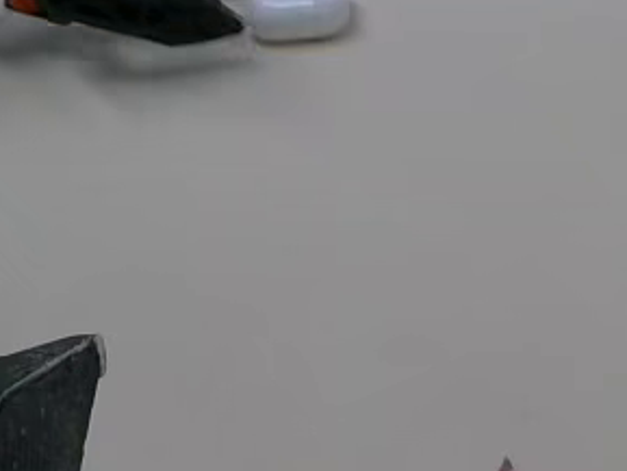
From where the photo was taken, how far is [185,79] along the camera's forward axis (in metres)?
0.358

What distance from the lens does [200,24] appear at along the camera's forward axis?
0.348m

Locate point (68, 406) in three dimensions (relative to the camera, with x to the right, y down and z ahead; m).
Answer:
(-0.027, 0.019, 0.091)

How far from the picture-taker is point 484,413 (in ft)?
0.656

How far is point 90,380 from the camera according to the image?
101mm

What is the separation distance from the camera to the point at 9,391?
0.252 ft

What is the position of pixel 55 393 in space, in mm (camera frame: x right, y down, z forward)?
(-27, 17, 87)

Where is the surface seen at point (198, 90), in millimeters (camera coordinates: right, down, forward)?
(-47, -59, 349)

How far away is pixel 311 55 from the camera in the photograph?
14.32 inches

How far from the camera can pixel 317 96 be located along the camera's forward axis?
1.102 ft

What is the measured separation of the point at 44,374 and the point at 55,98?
0.953 feet

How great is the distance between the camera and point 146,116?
13.26 inches

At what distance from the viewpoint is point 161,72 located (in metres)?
0.364
